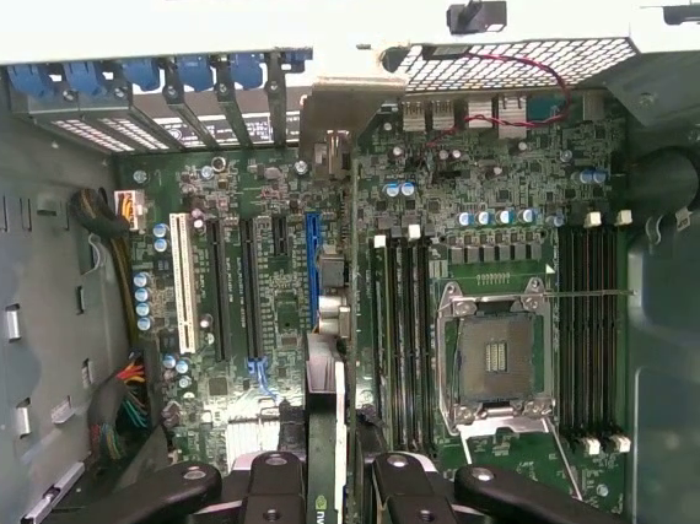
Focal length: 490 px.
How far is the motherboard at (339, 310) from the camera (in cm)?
31.9
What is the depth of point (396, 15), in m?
0.15
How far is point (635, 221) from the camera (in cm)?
30.7
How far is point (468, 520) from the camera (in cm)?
9.5
